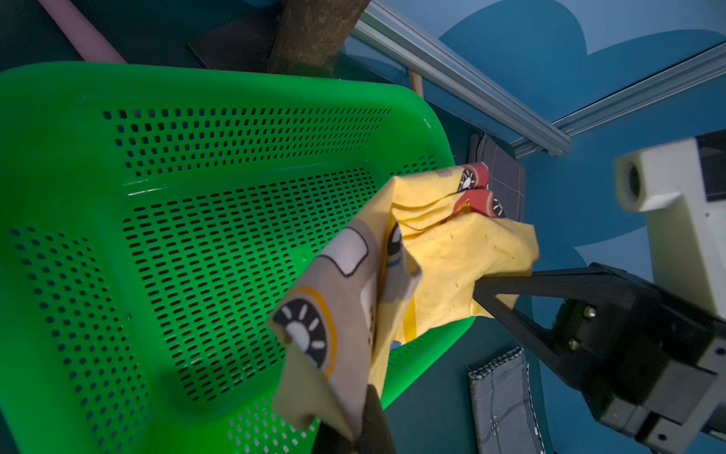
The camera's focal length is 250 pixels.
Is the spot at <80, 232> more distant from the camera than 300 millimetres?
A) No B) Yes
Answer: A) No
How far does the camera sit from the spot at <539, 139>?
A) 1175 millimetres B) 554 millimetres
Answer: B) 554 millimetres
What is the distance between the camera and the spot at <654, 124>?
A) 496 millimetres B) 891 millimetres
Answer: A) 496 millimetres
